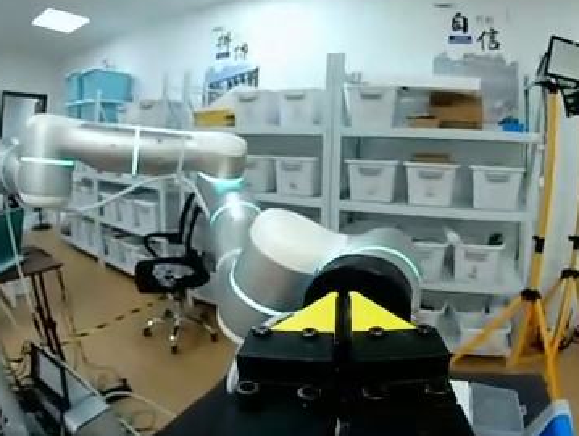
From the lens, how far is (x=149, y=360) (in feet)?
6.089

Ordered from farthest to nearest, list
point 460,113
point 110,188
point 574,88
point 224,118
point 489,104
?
point 110,188 > point 224,118 > point 489,104 > point 460,113 > point 574,88

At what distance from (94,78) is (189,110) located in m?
1.545

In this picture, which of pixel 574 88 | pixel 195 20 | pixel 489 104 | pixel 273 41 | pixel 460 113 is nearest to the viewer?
pixel 574 88

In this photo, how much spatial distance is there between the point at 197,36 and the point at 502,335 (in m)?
3.455

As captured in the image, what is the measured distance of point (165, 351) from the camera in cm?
197.8

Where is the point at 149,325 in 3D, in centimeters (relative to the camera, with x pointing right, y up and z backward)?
(-98.7, -75.8, -214.9)

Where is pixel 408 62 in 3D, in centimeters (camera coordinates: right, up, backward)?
(79.9, 106.0, -204.9)

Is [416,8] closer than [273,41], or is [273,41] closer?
[416,8]

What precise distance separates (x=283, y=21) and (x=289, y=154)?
1.110 meters

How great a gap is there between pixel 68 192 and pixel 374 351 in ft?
2.289

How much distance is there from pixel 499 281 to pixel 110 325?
8.482 feet

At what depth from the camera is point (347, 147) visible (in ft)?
6.674

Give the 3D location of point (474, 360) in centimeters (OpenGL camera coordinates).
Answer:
(108.0, -92.2, -173.5)

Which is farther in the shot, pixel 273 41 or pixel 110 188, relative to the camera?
pixel 110 188

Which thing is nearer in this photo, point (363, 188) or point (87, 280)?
point (363, 188)

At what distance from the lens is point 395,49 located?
2076 millimetres

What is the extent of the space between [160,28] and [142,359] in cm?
317.0

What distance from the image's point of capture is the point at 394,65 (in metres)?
2.100

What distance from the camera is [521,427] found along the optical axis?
403 mm

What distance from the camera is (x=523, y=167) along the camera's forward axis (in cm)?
175.5

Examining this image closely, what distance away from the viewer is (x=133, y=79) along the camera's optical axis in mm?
3337

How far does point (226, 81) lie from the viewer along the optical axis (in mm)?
2753
